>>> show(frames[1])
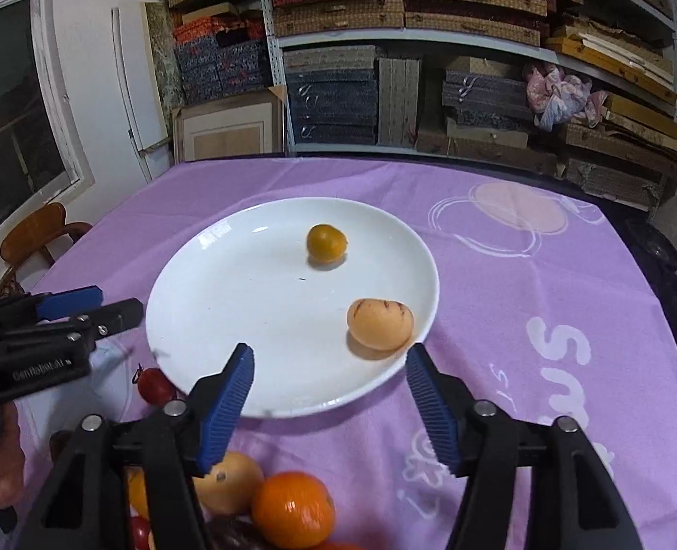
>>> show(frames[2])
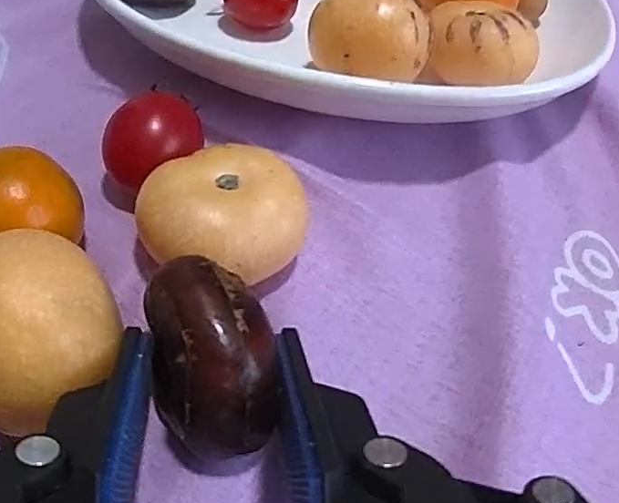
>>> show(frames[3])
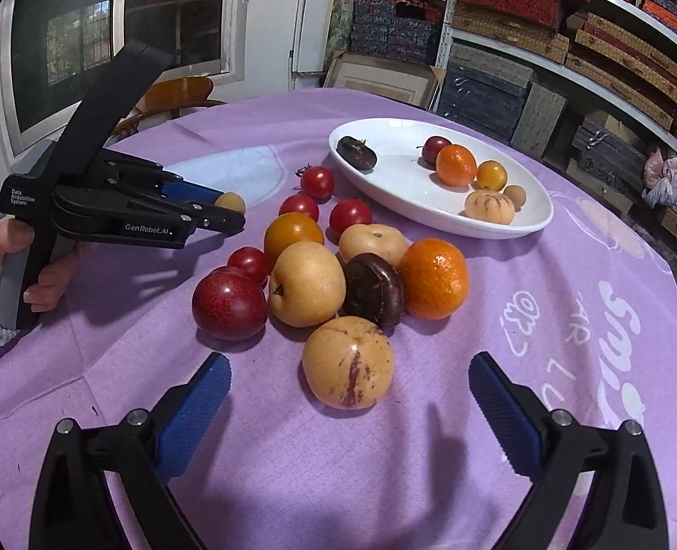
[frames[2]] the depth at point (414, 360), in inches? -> 5.8
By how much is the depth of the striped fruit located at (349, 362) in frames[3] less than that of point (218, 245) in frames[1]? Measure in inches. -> 7.6
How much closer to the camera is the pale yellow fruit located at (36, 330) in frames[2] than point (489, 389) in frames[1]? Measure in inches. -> 3.4
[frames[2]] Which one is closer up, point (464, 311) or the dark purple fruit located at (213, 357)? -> dark purple fruit located at (213, 357)
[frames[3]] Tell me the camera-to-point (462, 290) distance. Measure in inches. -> 6.1
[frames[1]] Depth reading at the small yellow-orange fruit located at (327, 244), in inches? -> 11.1
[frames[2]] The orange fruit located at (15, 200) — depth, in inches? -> 4.8
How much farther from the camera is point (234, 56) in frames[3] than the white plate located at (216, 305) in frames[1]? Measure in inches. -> 32.4
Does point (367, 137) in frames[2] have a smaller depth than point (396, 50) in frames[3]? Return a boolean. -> True
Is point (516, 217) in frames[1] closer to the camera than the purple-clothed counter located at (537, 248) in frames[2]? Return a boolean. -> False
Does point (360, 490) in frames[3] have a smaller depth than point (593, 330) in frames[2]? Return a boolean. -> True
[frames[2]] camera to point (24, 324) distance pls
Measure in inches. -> 3.7
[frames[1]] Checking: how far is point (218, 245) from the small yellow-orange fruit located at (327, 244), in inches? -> 5.0
